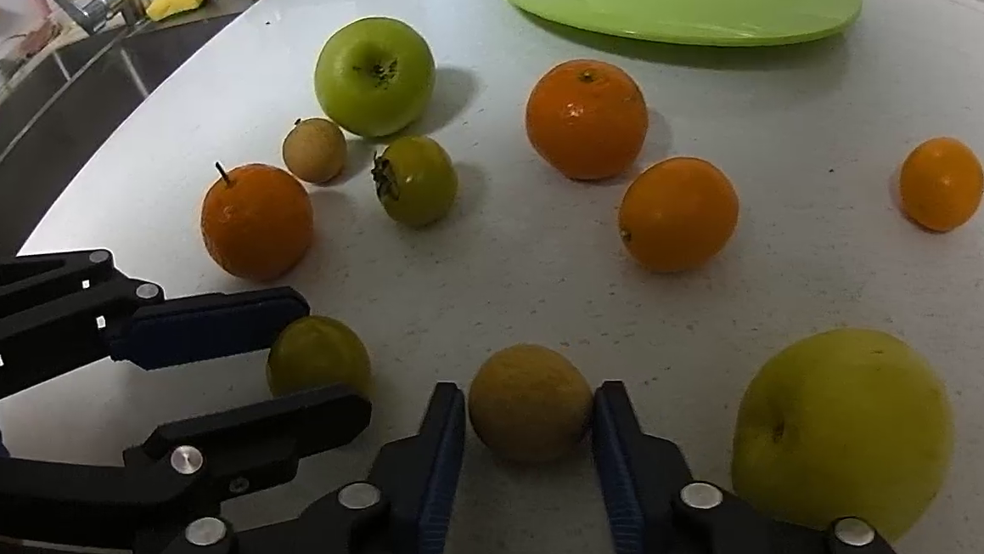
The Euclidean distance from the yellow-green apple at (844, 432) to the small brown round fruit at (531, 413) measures 6.4cm.
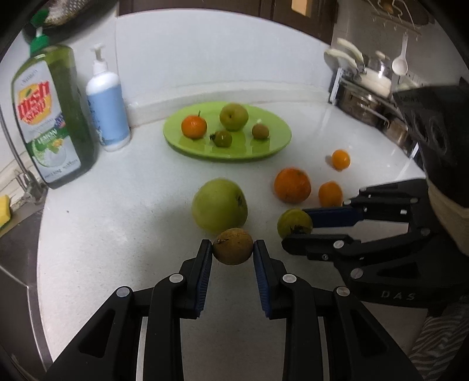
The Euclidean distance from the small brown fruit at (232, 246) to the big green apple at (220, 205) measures 3.7cm.
